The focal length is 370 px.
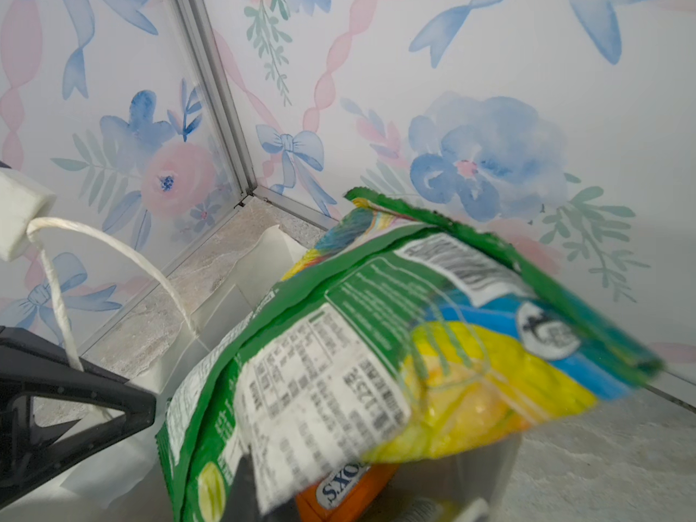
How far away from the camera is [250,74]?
0.525 meters

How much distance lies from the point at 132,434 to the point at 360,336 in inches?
5.87

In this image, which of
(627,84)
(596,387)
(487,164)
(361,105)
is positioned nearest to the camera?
(596,387)

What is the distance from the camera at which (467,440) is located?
0.080 metres

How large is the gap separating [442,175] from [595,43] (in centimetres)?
16.4

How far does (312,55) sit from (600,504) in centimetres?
49.9

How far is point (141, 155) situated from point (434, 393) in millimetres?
567

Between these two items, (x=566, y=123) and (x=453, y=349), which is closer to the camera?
(x=453, y=349)

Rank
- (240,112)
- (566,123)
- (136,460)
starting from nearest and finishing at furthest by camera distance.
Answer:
(136,460) < (566,123) < (240,112)

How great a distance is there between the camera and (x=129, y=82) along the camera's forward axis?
457 mm

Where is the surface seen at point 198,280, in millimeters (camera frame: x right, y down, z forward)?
(-236, 29, 535)

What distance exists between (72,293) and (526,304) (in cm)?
60.8

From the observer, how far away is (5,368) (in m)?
0.123

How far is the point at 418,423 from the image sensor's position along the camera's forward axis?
0.081 m

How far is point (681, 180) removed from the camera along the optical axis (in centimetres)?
34.2

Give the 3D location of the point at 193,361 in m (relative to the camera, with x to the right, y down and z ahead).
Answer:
(-0.084, 0.051, 0.185)

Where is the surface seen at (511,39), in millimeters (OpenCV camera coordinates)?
(124, -166, 336)

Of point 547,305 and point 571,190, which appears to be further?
point 571,190

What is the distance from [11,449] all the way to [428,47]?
0.419 m

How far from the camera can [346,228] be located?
0.446 ft

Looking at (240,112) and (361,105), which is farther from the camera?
(240,112)

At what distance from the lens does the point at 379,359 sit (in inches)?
3.45

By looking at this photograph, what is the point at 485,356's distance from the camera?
0.277ft
